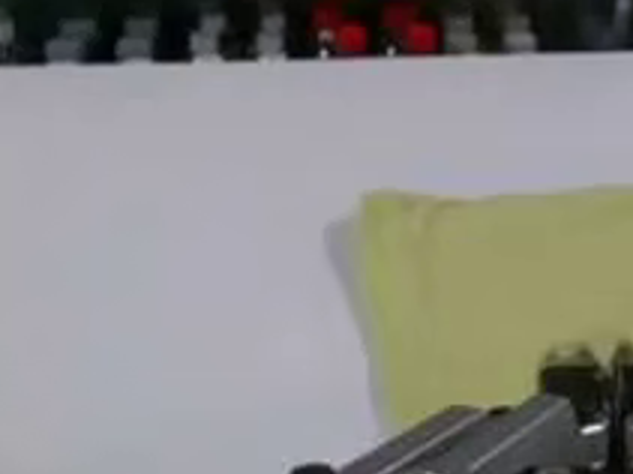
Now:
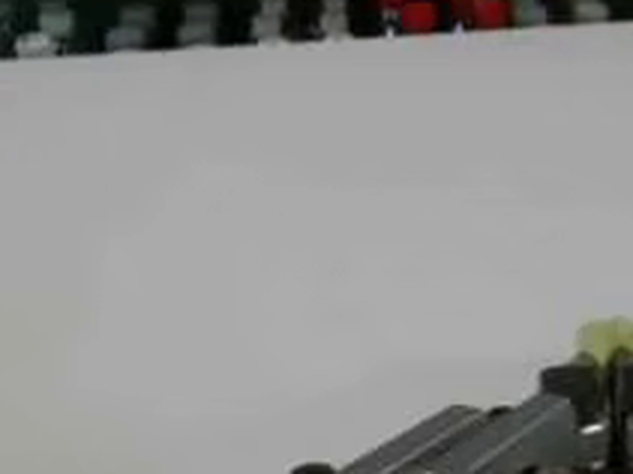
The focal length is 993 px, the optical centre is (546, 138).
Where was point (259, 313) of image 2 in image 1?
[129, 301]
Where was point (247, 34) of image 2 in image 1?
[184, 50]
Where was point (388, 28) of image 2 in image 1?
[322, 50]
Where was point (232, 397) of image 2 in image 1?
[93, 371]
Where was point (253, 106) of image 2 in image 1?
[153, 119]
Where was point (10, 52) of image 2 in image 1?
out of view
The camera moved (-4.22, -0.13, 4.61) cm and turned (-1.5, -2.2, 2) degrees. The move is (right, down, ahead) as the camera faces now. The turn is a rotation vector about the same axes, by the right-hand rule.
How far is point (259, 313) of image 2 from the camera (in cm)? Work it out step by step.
In image 1: (129, 301)
Lens distortion: small
Corrected for the turn = (129, 301) rotated by (1.5, 2.2, -2) degrees = (180, 286)
Shift in x = 180 − 259 = -79 px
Pixels from centre = 180 − 546 = -366 px
Depth = (focal length × move right − pixels from centre × move ahead) / shift = (993 × (-4.22) − (-366) × 4.61) / (-79) = (-4190.46 − (-1687.26)) / (-79) = -2503.2 / (-79) = 31.7 cm
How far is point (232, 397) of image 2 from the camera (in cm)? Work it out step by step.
In image 1: (93, 371)
Lens distortion: small
Corrected for the turn = (93, 371) rotated by (1.5, 2.2, -2) degrees = (148, 355)
Shift in x = 148 − 232 = -84 px
Pixels from centre = 148 − 546 = -398 px
Depth = (focal length × move right − pixels from centre × move ahead) / shift = (993 × (-4.22) − (-398) × 4.61) / (-84) = (-4190.46 − (-1834.78)) / (-84) = -2355.68 / (-84) = 28.0 cm
